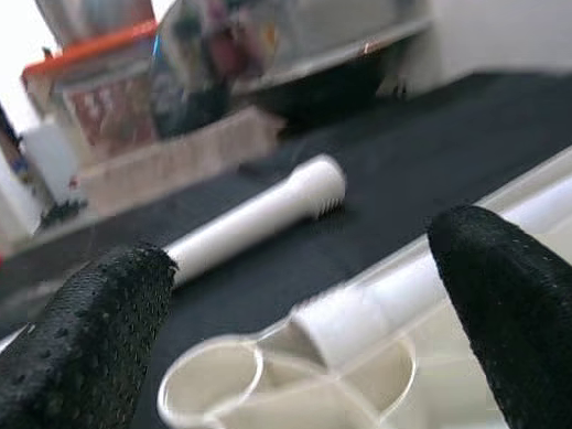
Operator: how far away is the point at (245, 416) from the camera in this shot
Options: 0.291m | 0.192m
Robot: 0.192m
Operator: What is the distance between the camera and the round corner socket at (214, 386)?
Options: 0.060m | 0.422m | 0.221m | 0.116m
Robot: 0.221m
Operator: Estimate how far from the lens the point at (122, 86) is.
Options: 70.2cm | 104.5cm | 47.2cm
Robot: 104.5cm
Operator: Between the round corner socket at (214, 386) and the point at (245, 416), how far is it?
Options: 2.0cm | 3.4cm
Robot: 3.4cm
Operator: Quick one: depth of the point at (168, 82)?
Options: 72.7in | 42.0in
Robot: 42.0in
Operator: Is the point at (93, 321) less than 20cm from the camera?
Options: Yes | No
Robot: Yes
